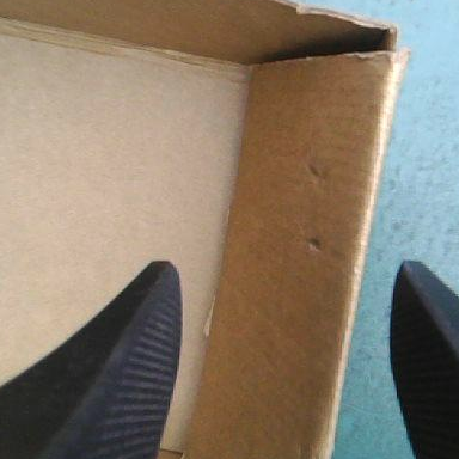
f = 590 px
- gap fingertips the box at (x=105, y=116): 17 centimeters.
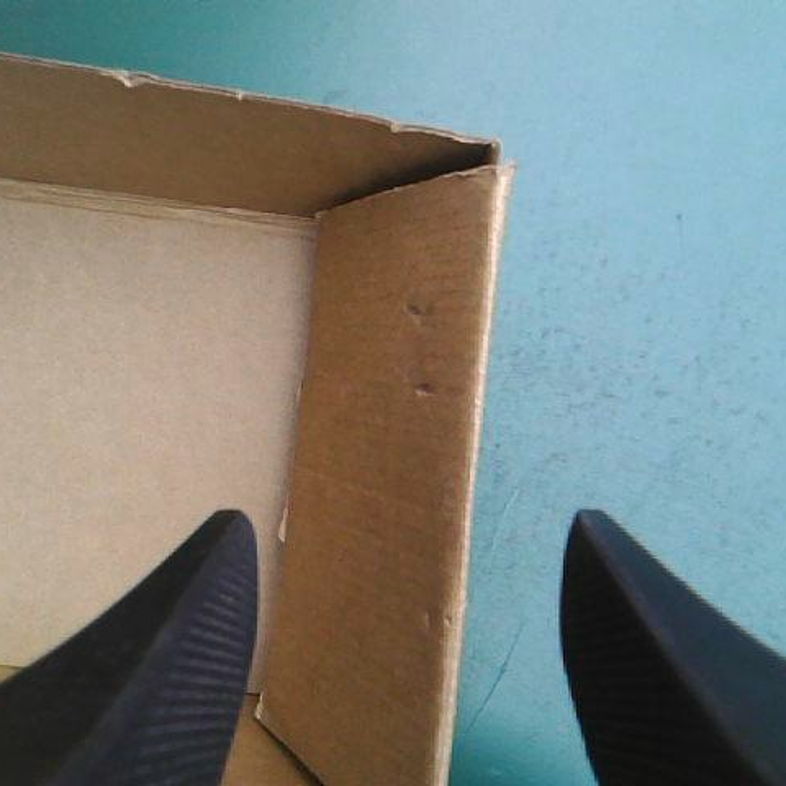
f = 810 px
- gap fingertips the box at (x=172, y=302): 19 centimeters.
